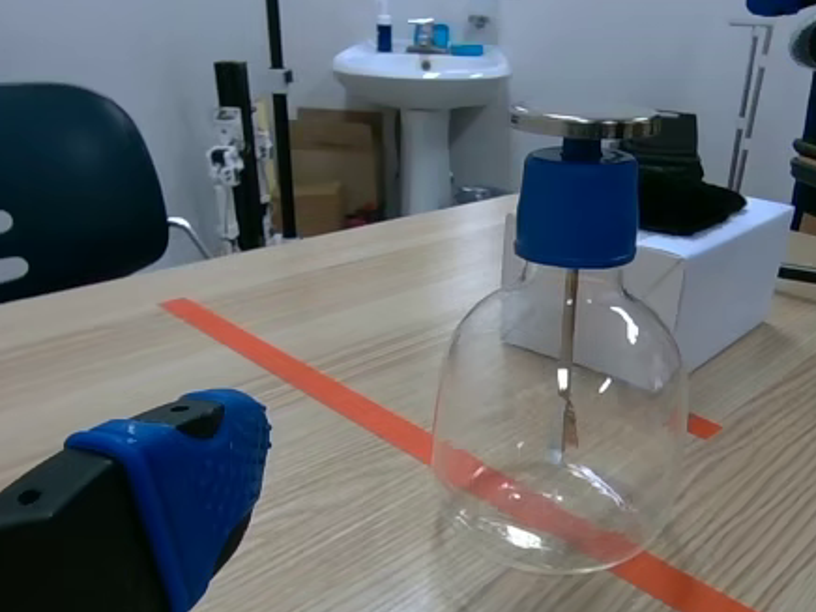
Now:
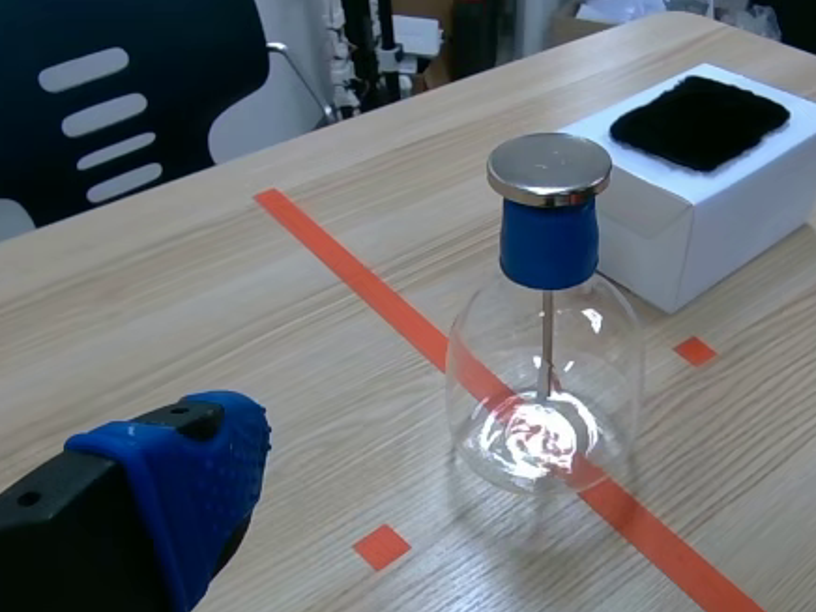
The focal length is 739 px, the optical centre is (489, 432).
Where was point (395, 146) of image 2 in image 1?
[321, 267]
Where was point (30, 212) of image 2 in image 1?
out of view
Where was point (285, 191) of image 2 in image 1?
[196, 300]
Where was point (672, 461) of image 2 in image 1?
[715, 530]
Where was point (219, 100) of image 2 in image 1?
[111, 269]
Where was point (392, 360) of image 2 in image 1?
[342, 444]
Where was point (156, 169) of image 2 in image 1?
hidden
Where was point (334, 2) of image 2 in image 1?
[229, 217]
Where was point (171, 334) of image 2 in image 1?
[46, 426]
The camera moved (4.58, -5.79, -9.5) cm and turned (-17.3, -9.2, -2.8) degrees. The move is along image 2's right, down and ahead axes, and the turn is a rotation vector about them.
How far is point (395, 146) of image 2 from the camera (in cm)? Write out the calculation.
In image 1: (321, 267)
Lens distortion: small
Corrected for the turn = (321, 267) rotated by (17.3, 9.2, 2.8) degrees = (445, 8)
Shift in y = 8 − 146 = -138 px
Pixels from centre = 8 − 432 = -424 px
Depth = (focal length × move down − pixels from centre × move ahead) ÷ shift = (739 × (-5.79) − (-424) × (-9.5)) ÷ (-138) = (-4278.81 − 4028) ÷ (-138) = -8306.81 ÷ (-138) = 60.2 cm
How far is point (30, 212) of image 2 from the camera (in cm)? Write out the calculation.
In image 1: out of view, so can't triangulate
Depth ≈ 93.0 cm
